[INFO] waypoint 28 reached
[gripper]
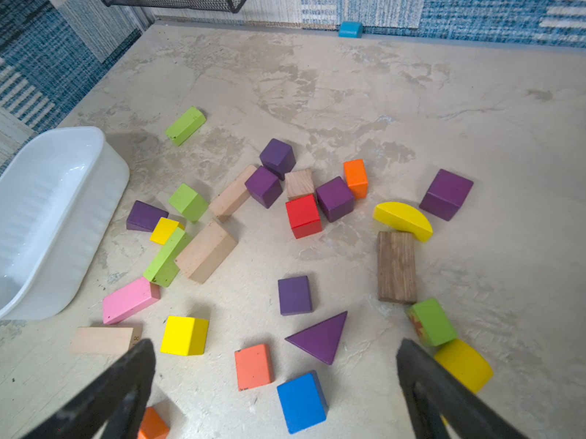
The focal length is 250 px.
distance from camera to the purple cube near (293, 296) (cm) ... 24
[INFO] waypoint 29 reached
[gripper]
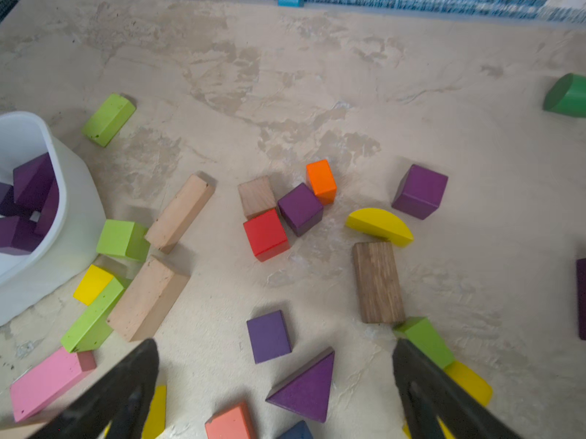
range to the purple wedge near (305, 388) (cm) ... 17
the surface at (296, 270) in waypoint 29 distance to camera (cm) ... 22
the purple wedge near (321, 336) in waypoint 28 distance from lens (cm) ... 21
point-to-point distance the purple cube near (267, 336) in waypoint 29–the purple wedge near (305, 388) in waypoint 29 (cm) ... 4
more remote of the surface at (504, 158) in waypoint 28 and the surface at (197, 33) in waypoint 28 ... surface at (197, 33) in waypoint 28
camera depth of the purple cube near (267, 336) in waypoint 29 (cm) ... 20
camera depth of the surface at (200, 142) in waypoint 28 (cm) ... 37
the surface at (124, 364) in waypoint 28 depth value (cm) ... 8
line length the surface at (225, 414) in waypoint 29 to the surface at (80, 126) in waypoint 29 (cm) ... 35
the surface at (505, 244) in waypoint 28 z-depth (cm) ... 24
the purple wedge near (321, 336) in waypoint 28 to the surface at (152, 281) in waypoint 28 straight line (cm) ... 18
